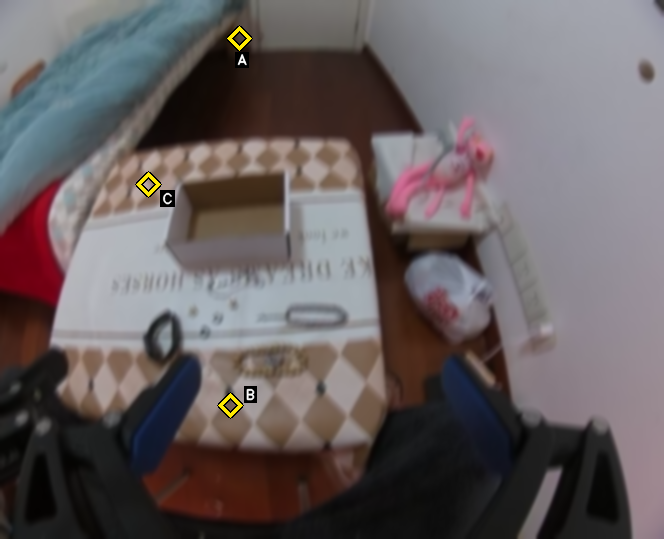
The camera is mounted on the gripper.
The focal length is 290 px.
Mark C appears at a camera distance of 48.7 centimetres.
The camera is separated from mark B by 32.7 centimetres.
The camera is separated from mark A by 168.8 centimetres.
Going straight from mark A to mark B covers 255.6 centimetres.
